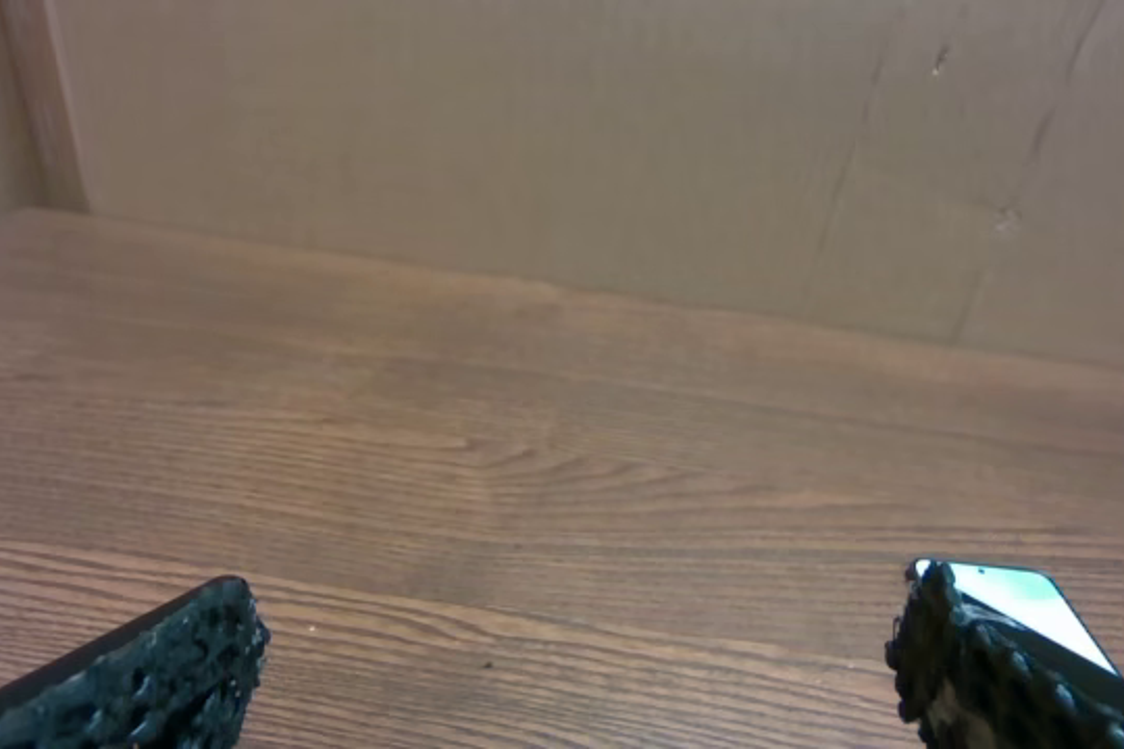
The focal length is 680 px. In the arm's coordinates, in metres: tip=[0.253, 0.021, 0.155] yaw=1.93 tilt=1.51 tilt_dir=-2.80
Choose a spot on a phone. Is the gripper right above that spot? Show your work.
Phone: pixel (1016, 591)
Where the gripper would land: below the picture
Offset right in the picture ~ 0.242 m
Offset up in the picture ~ 0.174 m
Picture right, in the arm's axes = (cos(yaw), sin(yaw)) = (cos(1.93), sin(1.93)) = (-0.352, 0.936)
Picture up, in the arm's axes = (-sin(yaw), cos(yaw)) = (-0.936, -0.352)
Move = offset right * picture right + offset up * picture up = 0.242 * (-0.352, 0.936) + 0.174 * (-0.936, -0.352) = (-0.248, 0.165) m
New position = tip + move = (0.253, 0.021) + (-0.248, 0.165) = (0.005, 0.186) m
Distance to move = sqrt((-0.248)**2 + 0.165**2) = 0.298 m
Lined up (within 0.02 m)? 0.298 >= 0.02, so no
